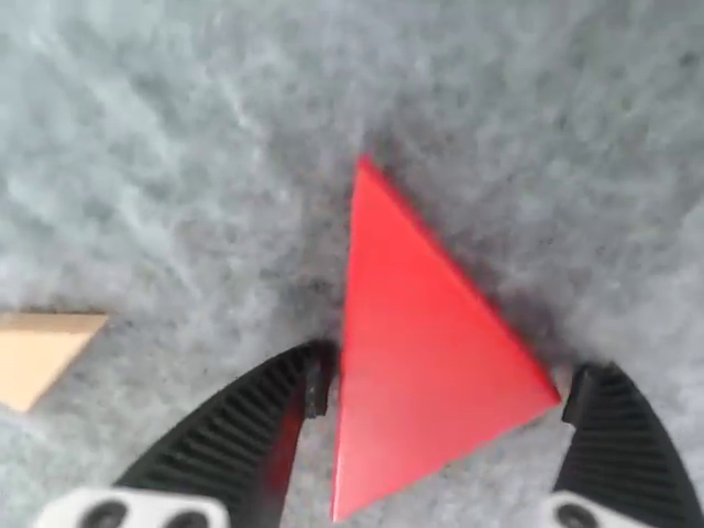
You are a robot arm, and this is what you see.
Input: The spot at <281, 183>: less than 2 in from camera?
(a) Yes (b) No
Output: b
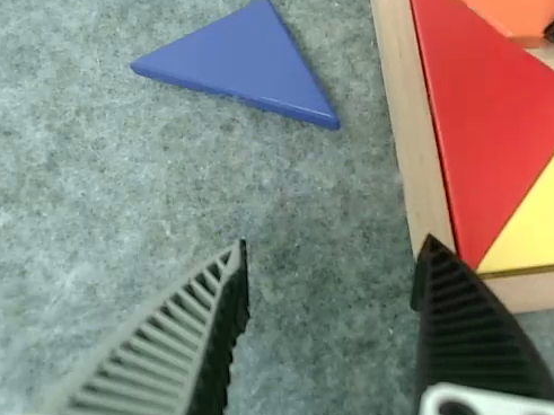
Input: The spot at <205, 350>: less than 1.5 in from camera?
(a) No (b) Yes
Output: a
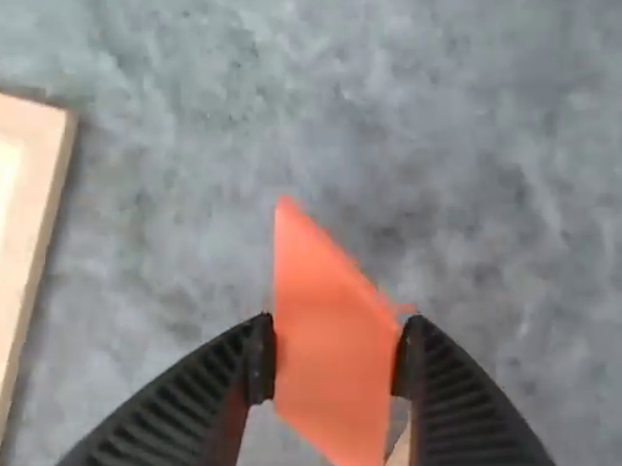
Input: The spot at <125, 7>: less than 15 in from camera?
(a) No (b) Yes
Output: b
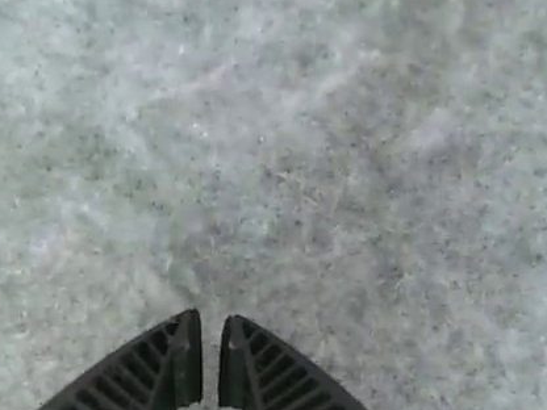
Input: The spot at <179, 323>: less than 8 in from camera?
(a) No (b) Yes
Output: b
